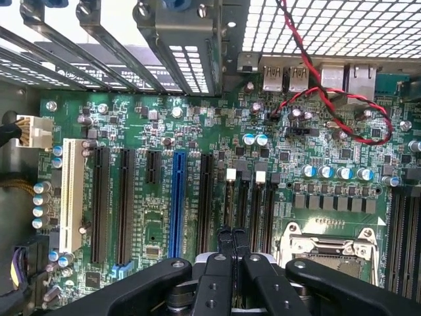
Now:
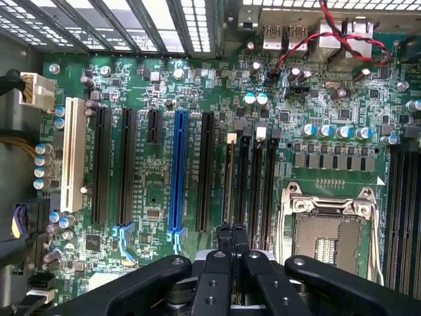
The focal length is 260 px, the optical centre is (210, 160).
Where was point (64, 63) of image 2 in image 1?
[61, 100]
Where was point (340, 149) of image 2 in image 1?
[340, 189]
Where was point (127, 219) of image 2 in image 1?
[126, 258]
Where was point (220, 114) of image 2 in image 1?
[219, 154]
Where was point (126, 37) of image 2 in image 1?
[121, 79]
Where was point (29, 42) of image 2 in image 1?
[26, 83]
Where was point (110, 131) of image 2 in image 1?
[108, 170]
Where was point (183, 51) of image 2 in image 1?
[181, 90]
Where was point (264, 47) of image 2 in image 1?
[264, 88]
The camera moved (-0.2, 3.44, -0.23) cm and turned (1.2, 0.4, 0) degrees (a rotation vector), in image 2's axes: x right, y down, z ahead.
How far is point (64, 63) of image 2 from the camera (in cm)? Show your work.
Match in image 1: (61, 100)
Lens distortion: small
Corrected for the turn = (61, 100) rotated by (-1.2, -0.4, 0) degrees = (59, 105)
Parallax in y = 105 - 63 = 42 px
Pixels from centre = 105 - 160 = -55 px
Depth = (focal length * move down - pixels from centre * move ahead) / parallax = (260 * 3.44 - (-55) * (-0.23)) / 42 = (894.4 - 12.65) / 42 = 881.75 / 42 = 21.0 cm
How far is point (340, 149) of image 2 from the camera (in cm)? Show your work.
Match in image 1: (340, 189)
Lens distortion: small
Corrected for the turn = (340, 189) rotated by (-1.2, -0.4, 0) degrees = (338, 194)
Parallax in y = 194 - 149 = 45 px
Pixels from centre = 194 - 160 = 34 px
Depth = (focal length * move down - pixels from centre * move ahead) / parallax = (260 * 3.44 - 34 * (-0.23)) / 45 = (894.4 - (-7.82)) / 45 = 902.22 / 45 = 20.0 cm
